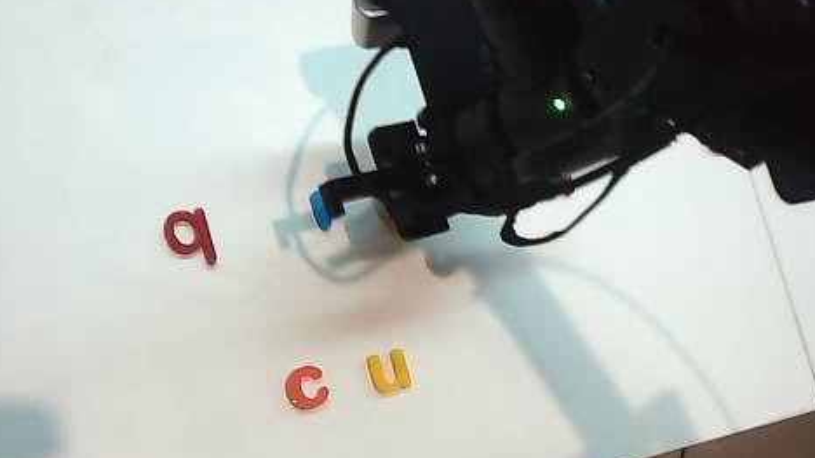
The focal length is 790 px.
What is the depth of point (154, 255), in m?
0.423
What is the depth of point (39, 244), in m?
0.401
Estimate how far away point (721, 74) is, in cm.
24.2
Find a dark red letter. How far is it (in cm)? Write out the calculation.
Location: (202, 242)
Endpoints: (169, 245), (209, 234)
Apparent span = √((209 - 169)² + (245 - 234)²) = 41 px
Real span ≈ 2.2 cm
Depth = focal length × real span / apparent span = 790 × 2.2 / 41 = 42.4 cm
